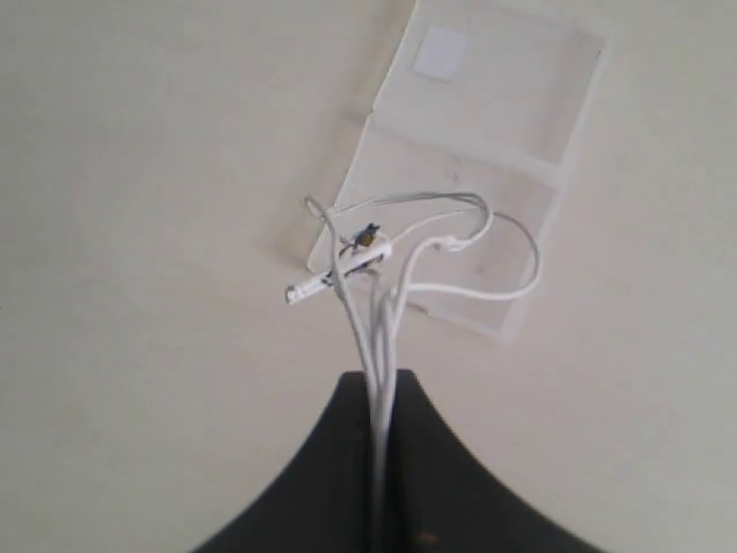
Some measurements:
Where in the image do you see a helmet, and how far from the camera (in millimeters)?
The camera can't see the helmet from here.

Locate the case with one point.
[510, 103]

